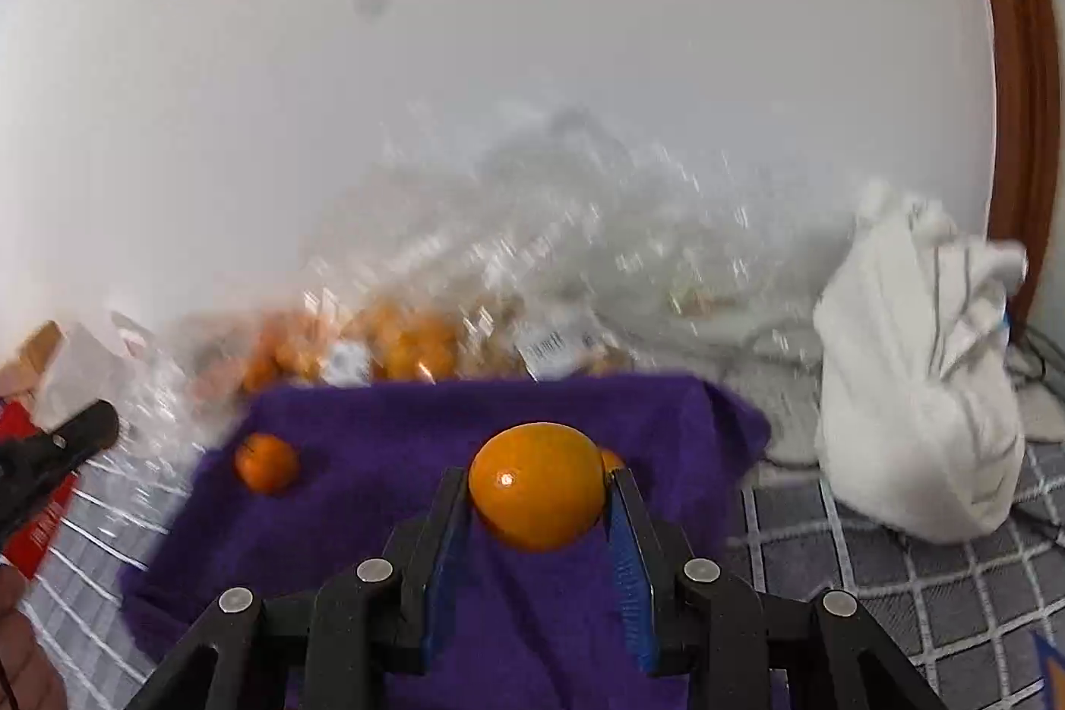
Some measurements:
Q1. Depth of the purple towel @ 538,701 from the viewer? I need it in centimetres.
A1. 15.9 centimetres

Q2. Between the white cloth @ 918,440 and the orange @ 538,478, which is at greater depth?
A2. The white cloth

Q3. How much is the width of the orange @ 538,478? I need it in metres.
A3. 0.031 metres

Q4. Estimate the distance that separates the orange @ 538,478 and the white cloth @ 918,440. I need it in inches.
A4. 6.9 inches

